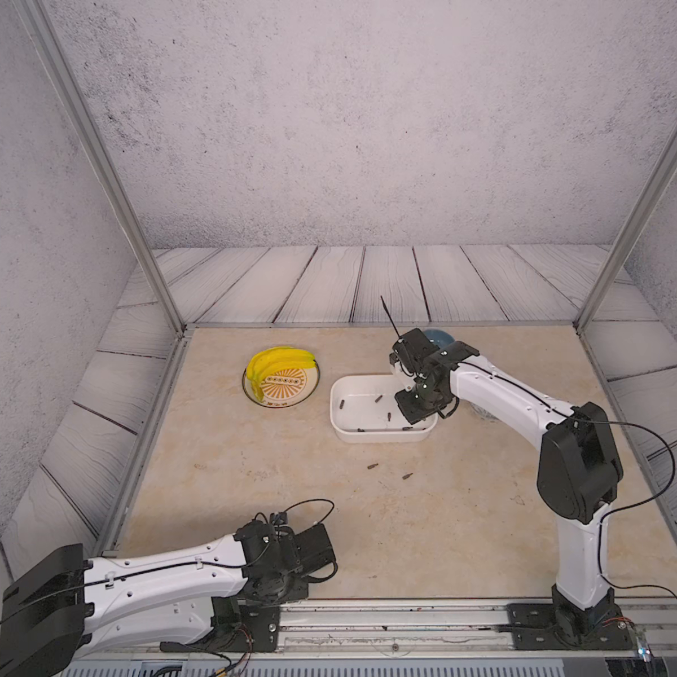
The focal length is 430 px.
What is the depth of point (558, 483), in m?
0.523
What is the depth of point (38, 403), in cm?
72.3
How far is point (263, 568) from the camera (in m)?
0.556
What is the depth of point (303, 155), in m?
0.908
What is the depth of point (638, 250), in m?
1.021
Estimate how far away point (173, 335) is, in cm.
126.2
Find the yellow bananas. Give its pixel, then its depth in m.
(263, 363), 1.075 m
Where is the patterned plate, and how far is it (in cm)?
(281, 388), 108.3 cm
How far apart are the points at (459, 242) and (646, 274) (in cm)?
43.8
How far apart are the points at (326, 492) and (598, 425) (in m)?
0.571
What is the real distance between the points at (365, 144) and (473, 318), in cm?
59.5
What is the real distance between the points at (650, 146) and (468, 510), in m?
0.853
